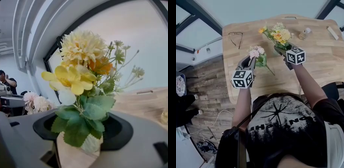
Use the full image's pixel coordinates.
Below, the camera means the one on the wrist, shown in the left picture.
<question>Let me check the distance from point (122, 74) to point (125, 72). Report lengths in mm.</question>
<answer>Around 47 millimetres</answer>
<question>Say the depth of point (122, 74). Report lengths in mm.</question>
<answer>Around 650 millimetres</answer>
<question>Need depth of point (49, 45) from the camera. Report lengths in mm.</question>
<answer>Around 967 millimetres</answer>
